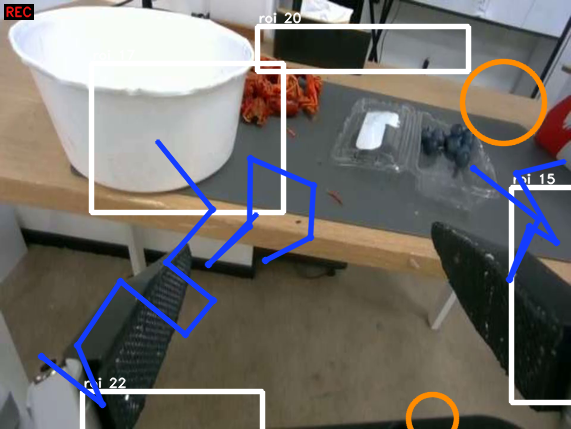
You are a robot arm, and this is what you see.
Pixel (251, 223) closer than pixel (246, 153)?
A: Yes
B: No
A
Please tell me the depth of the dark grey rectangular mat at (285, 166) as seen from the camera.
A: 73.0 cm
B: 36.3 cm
B
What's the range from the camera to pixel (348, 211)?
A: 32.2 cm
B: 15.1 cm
A
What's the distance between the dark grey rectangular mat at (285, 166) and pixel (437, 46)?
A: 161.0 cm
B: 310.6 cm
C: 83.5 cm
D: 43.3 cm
B
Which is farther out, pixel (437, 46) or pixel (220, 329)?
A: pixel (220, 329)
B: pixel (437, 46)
B
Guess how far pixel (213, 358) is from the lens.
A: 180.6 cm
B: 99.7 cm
B
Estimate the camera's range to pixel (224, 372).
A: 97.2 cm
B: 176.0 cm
A
